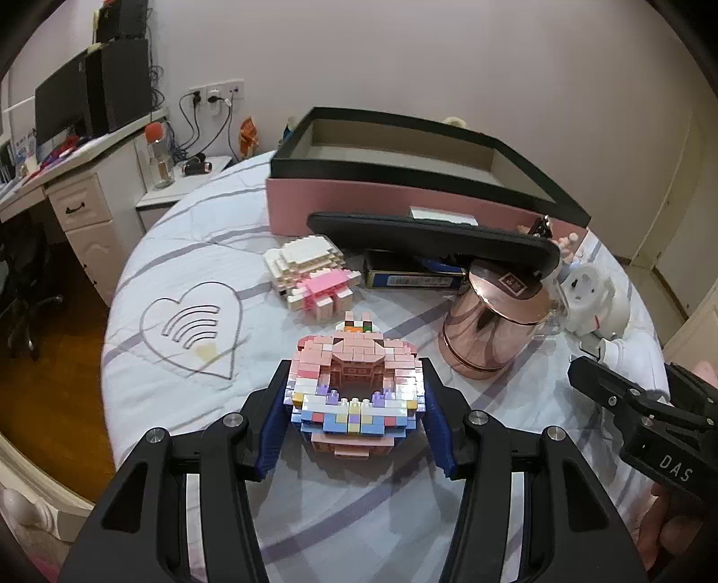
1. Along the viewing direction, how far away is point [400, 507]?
0.085 m
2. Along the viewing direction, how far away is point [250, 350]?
0.130 m
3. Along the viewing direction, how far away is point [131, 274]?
0.155 m
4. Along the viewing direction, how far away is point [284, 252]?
0.150 m
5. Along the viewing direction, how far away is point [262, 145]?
1.031 m
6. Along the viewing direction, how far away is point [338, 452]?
0.088 m
